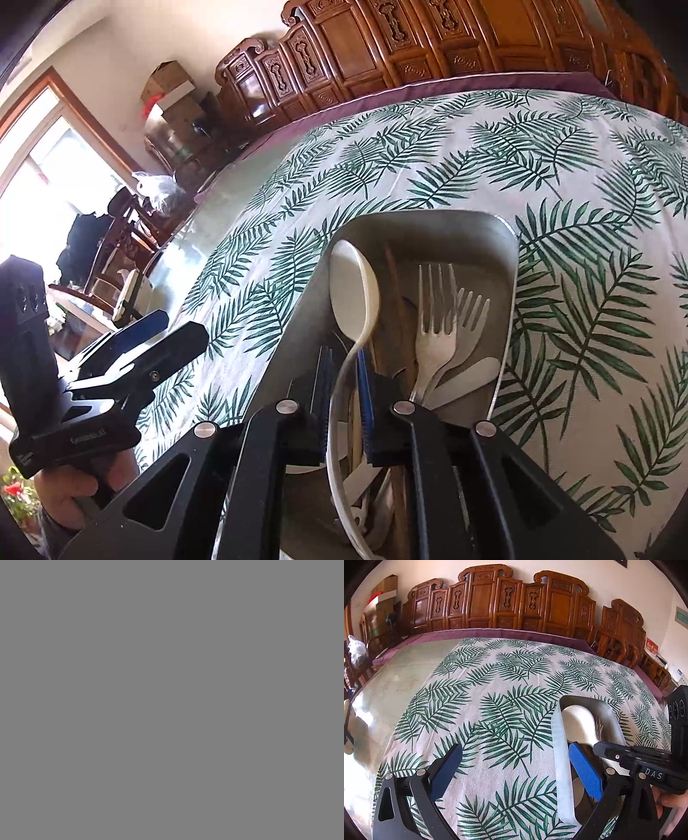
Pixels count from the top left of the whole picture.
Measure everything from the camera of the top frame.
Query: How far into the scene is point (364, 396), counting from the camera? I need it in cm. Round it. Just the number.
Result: 9
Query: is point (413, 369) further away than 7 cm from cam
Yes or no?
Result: yes
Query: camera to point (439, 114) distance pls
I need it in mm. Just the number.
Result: 329
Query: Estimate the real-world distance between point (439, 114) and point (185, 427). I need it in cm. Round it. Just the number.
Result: 55
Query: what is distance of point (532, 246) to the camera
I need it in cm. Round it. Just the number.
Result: 16
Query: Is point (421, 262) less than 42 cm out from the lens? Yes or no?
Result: yes
